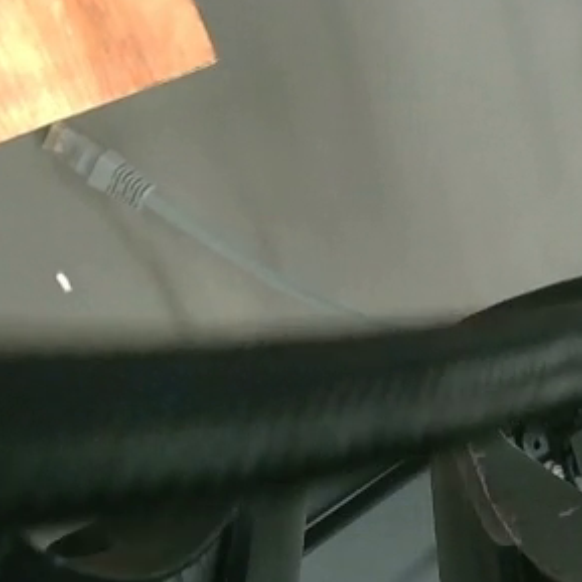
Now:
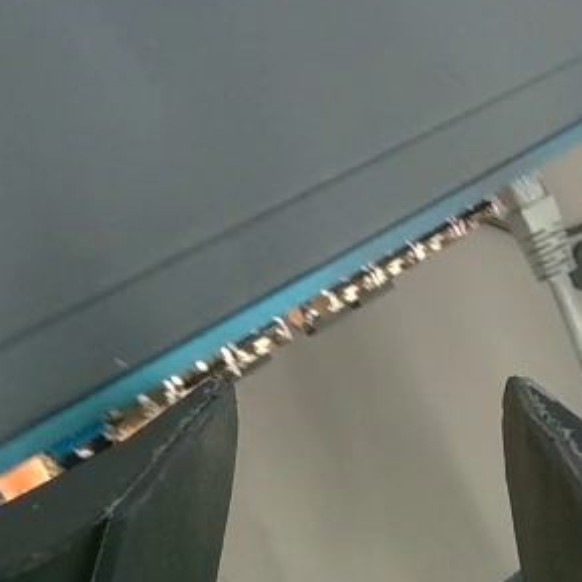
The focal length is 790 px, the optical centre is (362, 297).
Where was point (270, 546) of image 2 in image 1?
[271, 240]
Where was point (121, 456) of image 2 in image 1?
on the gripper
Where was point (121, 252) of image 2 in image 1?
out of view
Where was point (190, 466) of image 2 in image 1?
on the gripper
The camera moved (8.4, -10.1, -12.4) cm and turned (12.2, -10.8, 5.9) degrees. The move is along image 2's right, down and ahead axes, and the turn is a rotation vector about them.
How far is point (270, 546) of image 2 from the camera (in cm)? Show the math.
Match in image 1: (271, 240)
Lens distortion: small
With the camera's turn undone = (271, 240) rotated by (-12.2, 10.8, -5.9) degrees = (424, 411)
Shift in x = 424 - 270 = 154 px
Pixels from centre = 424 - 362 = 62 px
Depth = (focal length * move right - pixels from centre * move ahead) / shift = (790 * 8.4 - 62 * (-12.4)) / 154 = (6636 - (-768.8)) / 154 = 7404.8 / 154 = 48.1 cm
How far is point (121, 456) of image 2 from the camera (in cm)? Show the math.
Match in image 1: it moves with the camera, so can't triangulate
Depth by eye: about 10.3 cm
